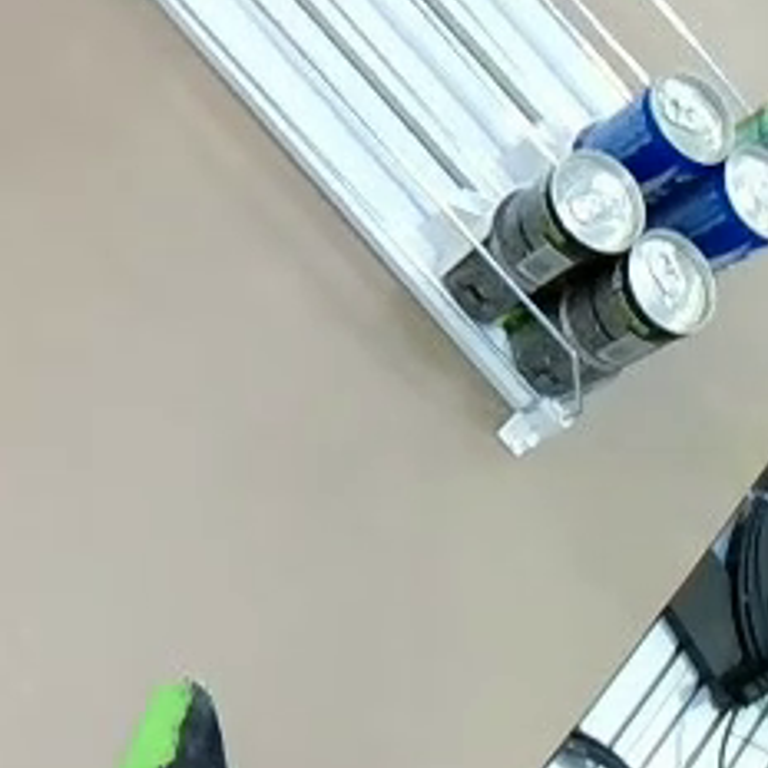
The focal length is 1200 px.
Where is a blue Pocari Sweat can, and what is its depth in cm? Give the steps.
Position in the image: (667, 134)
Opposite edges: (634, 99), (688, 179)
Size in pixels = √((688 − 634)² + (179 − 99)²) = 97 px
Real size ≈ 4.8 cm
Depth = focal length × real size / size in pixels = 1200 × 4.8 / 97 = 59.4 cm
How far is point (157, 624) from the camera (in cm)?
52.3
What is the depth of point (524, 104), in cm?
71.1
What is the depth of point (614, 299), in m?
0.561
